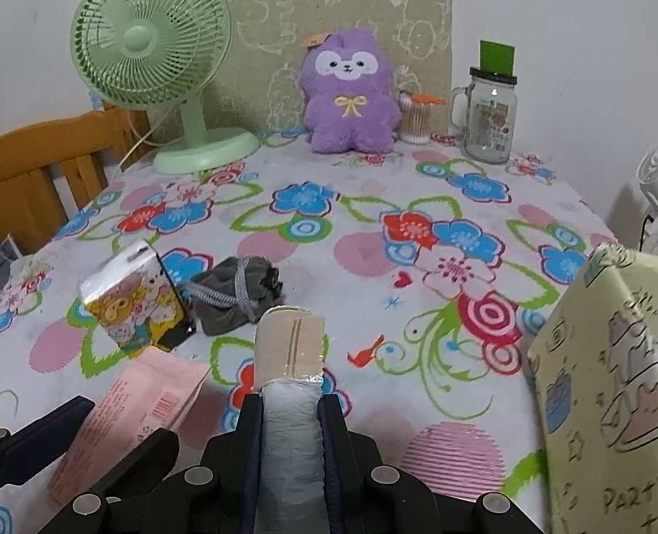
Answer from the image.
What's the distance to the purple plush at (348, 94) from the camera position? Give it in cm. 47.0
How far apart are the purple plush at (348, 94) and point (592, 425) in real space, point to point? Give it in cm. 47.6
Is point (278, 183) further back in the scene than the grey rolled cloth at (236, 291)? yes
Any idea how far the grey rolled cloth at (236, 291) is from point (576, 289)? Give it in cm. 19.6
Estimate the camera's range to point (548, 53). Give it in cm. 49.1
Can you estimate how far point (353, 242) is from point (371, 168)? Give it in cm. 18.3
Is it more than 14 centimetres from the camera to point (353, 242)? yes
what is distance of point (576, 289) to the camera
Give it in cm. 15.3
